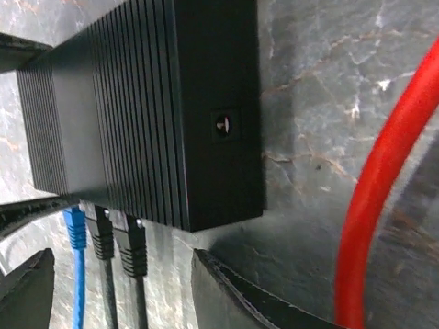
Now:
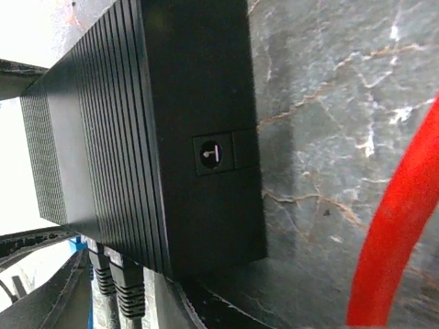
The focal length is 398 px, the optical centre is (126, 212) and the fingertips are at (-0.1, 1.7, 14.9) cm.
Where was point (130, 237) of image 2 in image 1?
[146, 199]
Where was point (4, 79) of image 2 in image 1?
[5, 53]
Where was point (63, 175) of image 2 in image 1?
[67, 147]
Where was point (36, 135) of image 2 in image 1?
[34, 109]
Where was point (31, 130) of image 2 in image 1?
[29, 103]
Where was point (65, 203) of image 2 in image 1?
[68, 173]
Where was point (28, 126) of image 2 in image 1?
[24, 100]
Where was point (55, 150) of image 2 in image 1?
[58, 123]
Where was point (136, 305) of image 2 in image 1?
[139, 265]
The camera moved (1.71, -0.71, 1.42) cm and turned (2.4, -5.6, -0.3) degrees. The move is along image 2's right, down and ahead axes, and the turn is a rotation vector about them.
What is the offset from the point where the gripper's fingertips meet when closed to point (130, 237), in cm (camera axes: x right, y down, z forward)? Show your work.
Same point in image 1: (146, 199)
Lens distortion: small
Without the rotation = (146, 199) rotated by (-2.4, 5.6, 0.3) degrees = (185, 216)
Shift in x = 185 − 130 = 55 px
Pixels from centre = 185 − 126 = 59 px
Depth = (focal length × move right − pixels from centre × move ahead) ÷ shift = (398 × 1.71 − 59 × 1.42) ÷ 55 = (680.58 − 83.78) ÷ 55 = 596.8 ÷ 55 = 10.9 cm
Right of the camera = (x − centre x) × depth ÷ focal length = (130 − 126) × 10.9 ÷ 398 = 0.1 cm
Down from the camera = (y − centre y) × depth ÷ focal length = (237 − 212) × 10.9 ÷ 398 = 0.7 cm
From the fingertips = (right, down, depth) − fingertips = (0.1, 0.7, 10.9) − (-0.1, 1.7, 14.9) = (0.2, -1.0, -4.0) cm
If I closed now, would that point be between the fingertips? no
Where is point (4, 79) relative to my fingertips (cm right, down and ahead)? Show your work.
Same point in image 1: (5, 53)
Lens distortion: small
Without the rotation = (5, 53) rotated by (-2.4, 5.6, 0.3) degrees = (49, 75)
Shift in x = 49 − 4 = 45 px
Pixels from centre = 49 − 126 = -77 px
Depth = (focal length × move right − pixels from centre × move ahead) ÷ shift = (398 × 1.71 − (-77) × 1.42) ÷ 45 = (680.58 − (-109.34)) ÷ 45 = 789.92 ÷ 45 = 17.6 cm
Right of the camera = (x − centre x) × depth ÷ focal length = (4 − 126) × 17.6 ÷ 398 = -5.4 cm
Down from the camera = (y − centre y) × depth ÷ focal length = (79 − 212) × 17.6 ÷ 398 = -5.9 cm
From the fingertips = (right, down, depth) − fingertips = (-5.4, -5.9, 17.6) − (-0.1, 1.7, 14.9) = (-5.3, -7.6, 2.7) cm
If I closed now, would that point be between the fingertips? no
